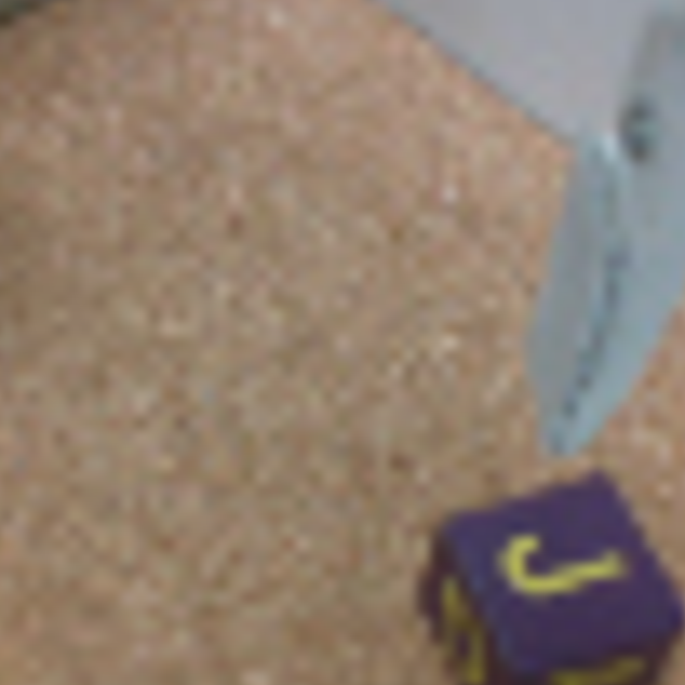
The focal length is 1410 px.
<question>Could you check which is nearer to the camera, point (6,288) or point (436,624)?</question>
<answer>point (436,624)</answer>
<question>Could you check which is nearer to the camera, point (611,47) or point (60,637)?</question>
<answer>point (60,637)</answer>
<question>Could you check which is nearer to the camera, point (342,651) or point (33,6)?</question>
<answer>point (342,651)</answer>
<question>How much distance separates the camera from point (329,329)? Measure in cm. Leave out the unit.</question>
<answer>33.6</answer>
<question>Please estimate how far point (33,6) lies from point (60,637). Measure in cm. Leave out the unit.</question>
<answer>20.9</answer>
